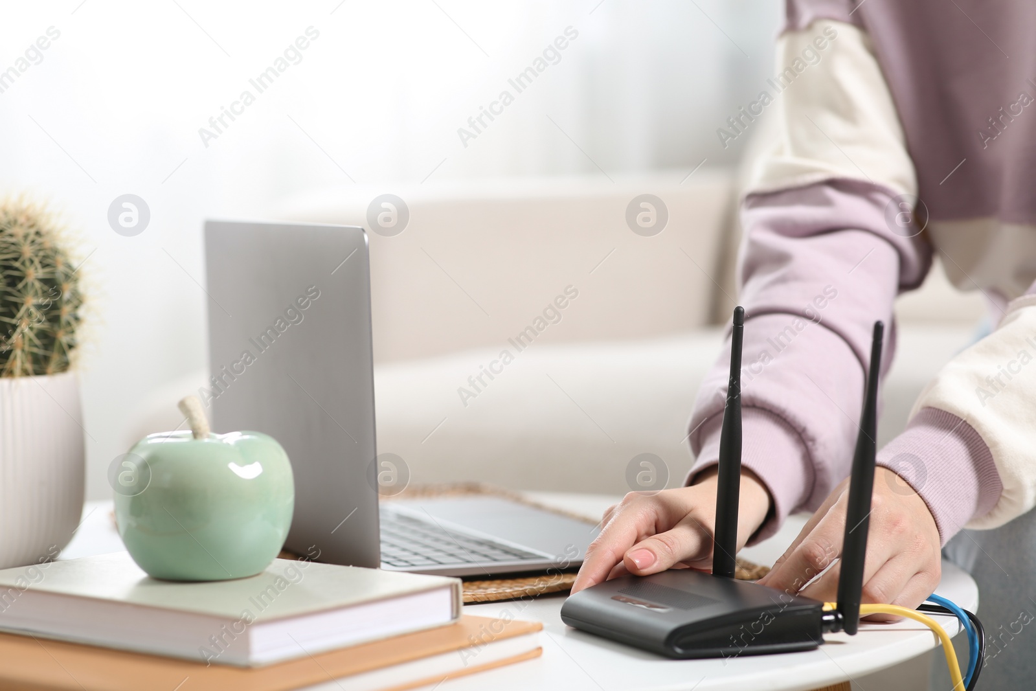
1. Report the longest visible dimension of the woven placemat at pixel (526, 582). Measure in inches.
12.8 inches.
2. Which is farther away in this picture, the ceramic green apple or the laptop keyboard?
The laptop keyboard.
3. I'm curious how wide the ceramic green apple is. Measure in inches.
4.2 inches.
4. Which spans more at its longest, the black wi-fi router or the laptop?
The laptop.
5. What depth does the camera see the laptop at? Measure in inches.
41.2 inches.
